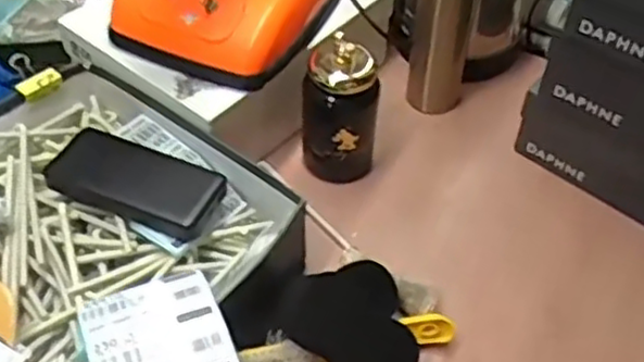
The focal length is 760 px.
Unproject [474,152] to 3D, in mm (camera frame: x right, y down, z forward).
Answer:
(178, -33, 879)

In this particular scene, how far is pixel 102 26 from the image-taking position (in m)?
0.804

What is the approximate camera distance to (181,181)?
71.7 centimetres

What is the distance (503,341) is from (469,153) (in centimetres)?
24.4

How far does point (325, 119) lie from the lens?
2.533 feet

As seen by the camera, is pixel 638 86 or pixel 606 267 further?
pixel 606 267

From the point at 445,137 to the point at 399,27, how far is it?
0.493 feet

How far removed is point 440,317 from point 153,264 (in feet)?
0.877

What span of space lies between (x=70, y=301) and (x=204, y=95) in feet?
0.747

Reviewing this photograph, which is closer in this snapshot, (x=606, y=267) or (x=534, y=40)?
(x=606, y=267)

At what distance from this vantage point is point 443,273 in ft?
2.502

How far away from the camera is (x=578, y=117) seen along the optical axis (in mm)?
761

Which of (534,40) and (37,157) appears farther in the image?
(534,40)

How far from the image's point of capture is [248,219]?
2.508ft

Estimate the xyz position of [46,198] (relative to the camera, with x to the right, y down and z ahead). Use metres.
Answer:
(-0.258, 0.017, 0.741)

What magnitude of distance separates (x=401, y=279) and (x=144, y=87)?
31.5 centimetres

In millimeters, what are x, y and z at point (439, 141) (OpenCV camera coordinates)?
(138, -45, 884)

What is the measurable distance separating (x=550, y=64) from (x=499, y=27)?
233 millimetres

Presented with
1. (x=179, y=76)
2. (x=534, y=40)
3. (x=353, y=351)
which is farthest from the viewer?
(x=534, y=40)

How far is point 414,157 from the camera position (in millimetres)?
869

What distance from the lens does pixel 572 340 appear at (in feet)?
2.364

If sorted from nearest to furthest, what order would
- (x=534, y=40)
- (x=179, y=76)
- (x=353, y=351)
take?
(x=353, y=351)
(x=179, y=76)
(x=534, y=40)

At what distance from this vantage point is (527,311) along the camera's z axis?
0.747 m
